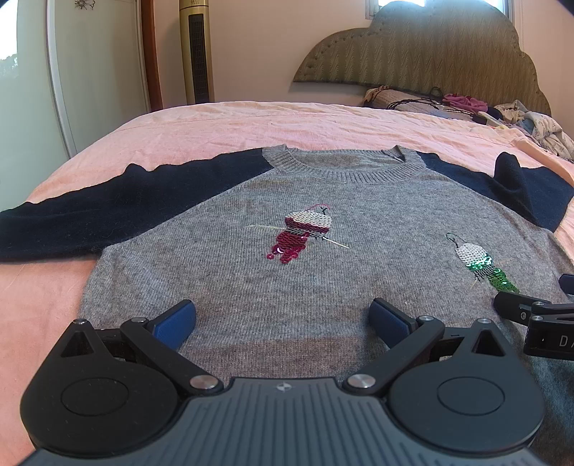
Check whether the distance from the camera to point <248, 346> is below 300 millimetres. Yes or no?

yes

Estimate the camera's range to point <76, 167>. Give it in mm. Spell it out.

three hundred eighteen millimetres

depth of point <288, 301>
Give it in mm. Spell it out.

one hundred forty-eight millimetres

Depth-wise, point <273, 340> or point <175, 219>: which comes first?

point <273, 340>

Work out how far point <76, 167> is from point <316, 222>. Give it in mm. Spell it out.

three hundred seventy-nine millimetres

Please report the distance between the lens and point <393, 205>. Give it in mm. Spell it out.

two hundred thirty-one millimetres

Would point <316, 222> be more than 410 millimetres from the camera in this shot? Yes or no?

no

